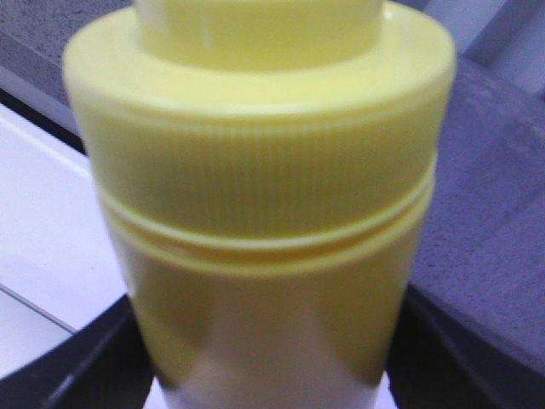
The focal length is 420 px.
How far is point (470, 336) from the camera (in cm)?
7.8
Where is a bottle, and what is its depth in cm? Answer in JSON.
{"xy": [260, 134], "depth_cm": 4.9}
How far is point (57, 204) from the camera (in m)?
0.390
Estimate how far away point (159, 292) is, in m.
0.069
